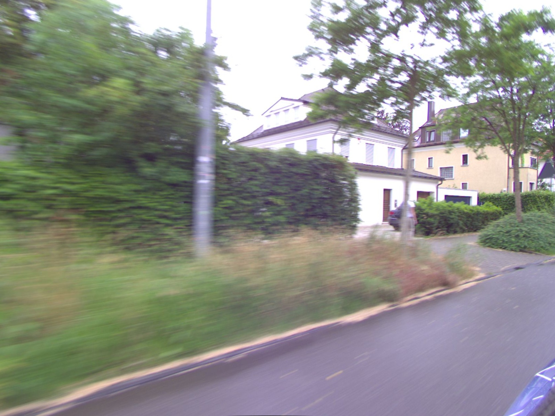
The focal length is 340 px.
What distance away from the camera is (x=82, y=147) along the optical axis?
687 centimetres

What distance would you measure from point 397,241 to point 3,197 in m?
7.68

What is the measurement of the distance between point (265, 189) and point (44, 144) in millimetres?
4824

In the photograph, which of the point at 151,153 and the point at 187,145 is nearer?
the point at 187,145

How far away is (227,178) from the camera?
816 cm

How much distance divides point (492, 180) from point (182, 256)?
122 ft

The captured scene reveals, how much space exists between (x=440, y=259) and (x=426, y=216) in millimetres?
9090

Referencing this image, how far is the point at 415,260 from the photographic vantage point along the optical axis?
705 cm

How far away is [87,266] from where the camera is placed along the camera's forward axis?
6.57 meters

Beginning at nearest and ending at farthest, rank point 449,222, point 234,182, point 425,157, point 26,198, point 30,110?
point 26,198, point 30,110, point 234,182, point 449,222, point 425,157

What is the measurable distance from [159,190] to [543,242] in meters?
11.9

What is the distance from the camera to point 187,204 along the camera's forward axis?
7583 millimetres

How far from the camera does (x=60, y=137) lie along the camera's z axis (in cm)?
635

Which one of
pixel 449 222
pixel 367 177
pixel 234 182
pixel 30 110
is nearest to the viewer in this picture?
pixel 30 110

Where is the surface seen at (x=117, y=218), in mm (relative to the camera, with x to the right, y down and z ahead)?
(-3172, 210, 6738)

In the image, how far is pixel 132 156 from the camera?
8.48 meters

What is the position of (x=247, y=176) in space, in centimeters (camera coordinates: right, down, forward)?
(-79, -78, 901)

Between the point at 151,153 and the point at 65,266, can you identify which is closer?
the point at 65,266

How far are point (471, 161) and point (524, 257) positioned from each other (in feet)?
102

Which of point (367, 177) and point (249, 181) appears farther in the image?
point (367, 177)

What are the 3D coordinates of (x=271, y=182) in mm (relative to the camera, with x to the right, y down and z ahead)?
(-172, -643, 9050)

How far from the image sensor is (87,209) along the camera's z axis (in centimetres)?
637

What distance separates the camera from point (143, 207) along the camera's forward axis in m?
6.99
